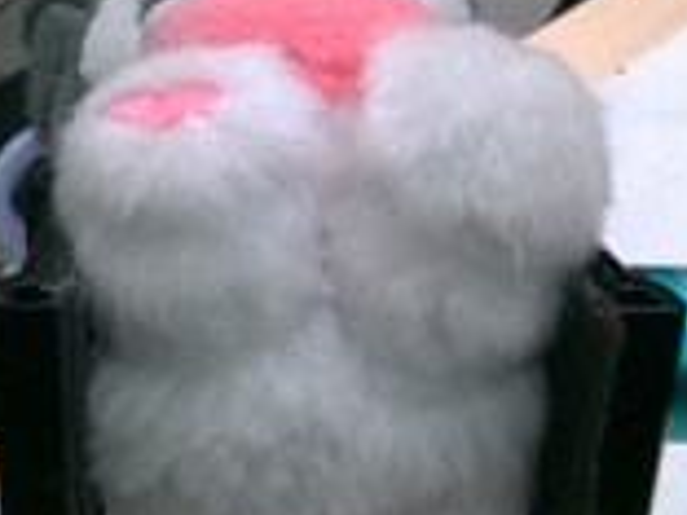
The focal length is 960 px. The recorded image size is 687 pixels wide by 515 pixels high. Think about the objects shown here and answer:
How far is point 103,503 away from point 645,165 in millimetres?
368

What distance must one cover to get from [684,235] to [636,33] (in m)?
0.16

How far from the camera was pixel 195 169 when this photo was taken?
7.0 centimetres

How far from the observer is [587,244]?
0.265 feet

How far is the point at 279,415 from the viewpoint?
73 mm

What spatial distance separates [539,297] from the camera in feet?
0.26

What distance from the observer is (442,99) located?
0.252ft

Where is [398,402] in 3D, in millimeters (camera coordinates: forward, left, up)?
(75, -4, -11)

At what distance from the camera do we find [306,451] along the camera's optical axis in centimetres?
7.3

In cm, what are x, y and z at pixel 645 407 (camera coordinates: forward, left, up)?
(8.0, -2.3, -1.1)

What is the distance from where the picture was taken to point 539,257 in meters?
0.08

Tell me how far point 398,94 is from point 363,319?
0.02 m

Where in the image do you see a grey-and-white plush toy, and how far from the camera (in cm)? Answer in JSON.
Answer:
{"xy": [323, 292], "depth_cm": 7.5}

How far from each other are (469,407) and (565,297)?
0.01 m

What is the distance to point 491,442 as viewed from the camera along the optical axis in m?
0.08
